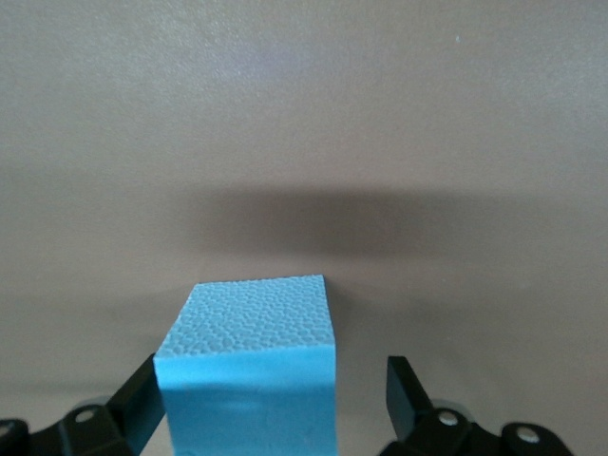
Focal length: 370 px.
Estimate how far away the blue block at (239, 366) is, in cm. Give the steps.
Physical size ≈ 5.5 cm
Edges: (155, 368), (334, 365)
Size in pixels = √((334 − 155)² + (368 − 365)²) = 179 px
Depth = focal length × physical size / size in pixels = 370 × 5.5 / 179 = 11.4 cm
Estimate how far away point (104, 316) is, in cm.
17.1
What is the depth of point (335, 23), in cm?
14.3
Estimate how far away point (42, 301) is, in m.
0.168
